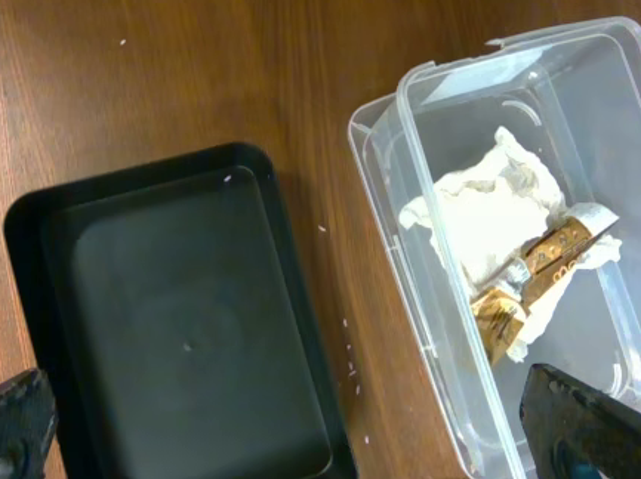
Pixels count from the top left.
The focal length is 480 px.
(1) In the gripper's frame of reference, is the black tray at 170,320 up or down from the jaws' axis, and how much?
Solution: The gripper's vertical error to the black tray at 170,320, expressed in its own frame, is 0.154 m down.
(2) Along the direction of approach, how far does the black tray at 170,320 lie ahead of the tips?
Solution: The black tray at 170,320 lies ahead of the gripper tips, along the gripper axis, by 0.224 m.
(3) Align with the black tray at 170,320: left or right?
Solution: From the hand's current position, the black tray at 170,320 is to the left.
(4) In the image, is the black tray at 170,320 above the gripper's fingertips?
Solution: Yes.
